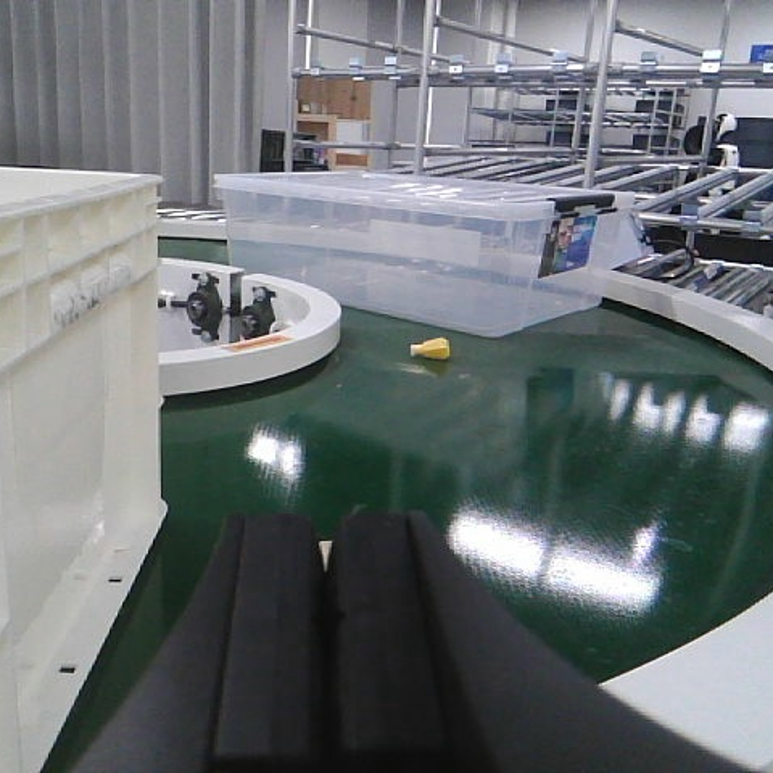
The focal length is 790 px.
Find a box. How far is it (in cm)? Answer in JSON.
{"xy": [450, 253], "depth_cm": 110.3}
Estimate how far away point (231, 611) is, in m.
0.093
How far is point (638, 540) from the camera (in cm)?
52.6
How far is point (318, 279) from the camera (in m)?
1.291
